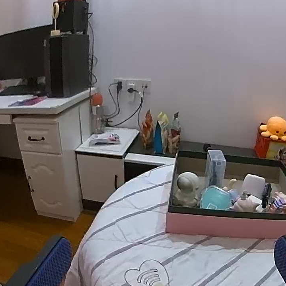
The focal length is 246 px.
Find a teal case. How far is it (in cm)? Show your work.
Location: (215, 198)
Endpoints: (201, 196), (231, 199)
Apparent span = √((231 − 201)² + (199 − 196)²) = 30 px
True span ≈ 5.7 cm
Depth = focal length × true span / apparent span = 246 × 5.7 / 30 = 46.7 cm
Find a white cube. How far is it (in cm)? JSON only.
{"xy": [253, 182], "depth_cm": 50.2}
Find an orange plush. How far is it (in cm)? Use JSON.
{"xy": [276, 129], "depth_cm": 133.3}
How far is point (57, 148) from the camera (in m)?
1.18
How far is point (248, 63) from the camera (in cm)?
137.2
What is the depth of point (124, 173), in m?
1.39
